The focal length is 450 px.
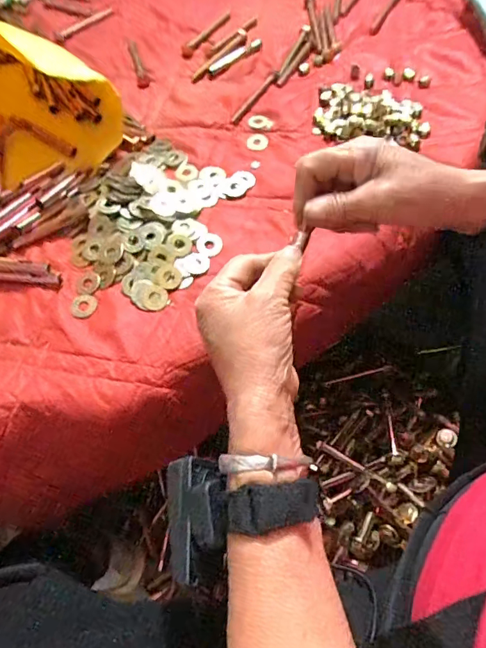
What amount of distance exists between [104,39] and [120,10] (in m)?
0.082

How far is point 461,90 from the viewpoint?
0.531m

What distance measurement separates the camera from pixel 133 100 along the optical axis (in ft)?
1.836

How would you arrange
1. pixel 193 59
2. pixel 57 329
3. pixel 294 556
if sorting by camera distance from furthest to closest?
pixel 193 59
pixel 57 329
pixel 294 556

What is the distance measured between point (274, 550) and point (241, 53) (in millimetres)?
588

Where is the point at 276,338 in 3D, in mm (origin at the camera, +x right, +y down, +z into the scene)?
(20, 8, 269)

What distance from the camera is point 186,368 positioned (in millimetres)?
386

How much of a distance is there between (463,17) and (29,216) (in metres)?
0.591

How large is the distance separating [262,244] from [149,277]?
0.114 meters

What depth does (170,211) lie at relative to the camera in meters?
0.451

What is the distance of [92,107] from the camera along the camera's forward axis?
513 millimetres

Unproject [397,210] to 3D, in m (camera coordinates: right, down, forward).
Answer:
(0.107, -0.078, 0.310)

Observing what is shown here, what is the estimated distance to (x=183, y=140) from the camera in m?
0.513

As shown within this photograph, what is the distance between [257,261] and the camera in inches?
12.52

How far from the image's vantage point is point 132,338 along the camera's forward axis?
0.396m

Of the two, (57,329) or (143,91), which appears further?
(143,91)

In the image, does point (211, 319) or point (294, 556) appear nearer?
point (294, 556)

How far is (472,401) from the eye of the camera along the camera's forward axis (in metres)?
0.582

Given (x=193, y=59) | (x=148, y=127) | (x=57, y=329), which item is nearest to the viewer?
(x=57, y=329)

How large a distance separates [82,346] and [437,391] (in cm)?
44.8

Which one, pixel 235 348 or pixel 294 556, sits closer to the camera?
pixel 294 556

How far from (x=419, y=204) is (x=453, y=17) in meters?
0.448

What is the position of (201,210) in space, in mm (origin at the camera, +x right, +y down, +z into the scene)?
(-43, -118, 465)
